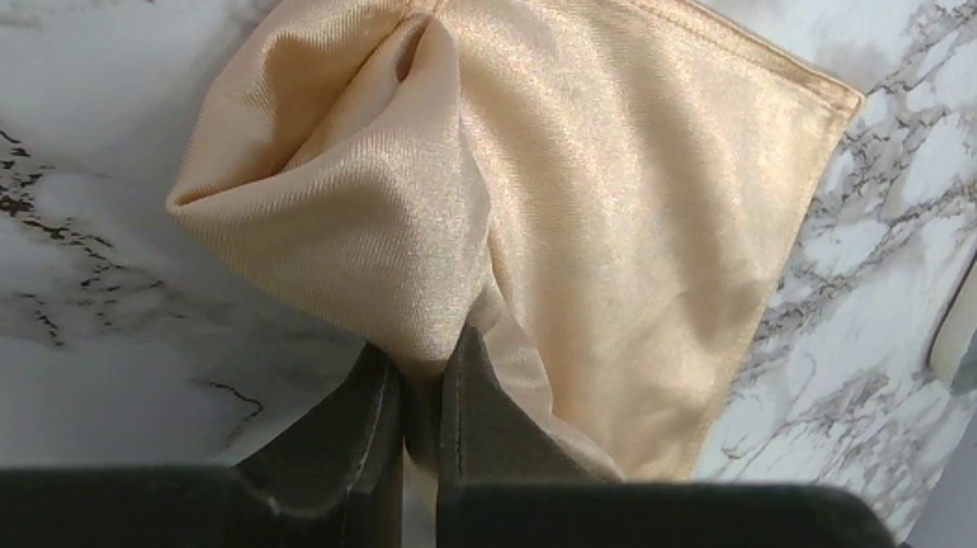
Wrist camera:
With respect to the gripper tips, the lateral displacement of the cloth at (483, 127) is 0.4 in right.
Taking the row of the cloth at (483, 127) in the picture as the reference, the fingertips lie below it.
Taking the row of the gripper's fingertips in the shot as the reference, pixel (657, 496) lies below it.
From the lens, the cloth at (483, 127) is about 6.0 in away.
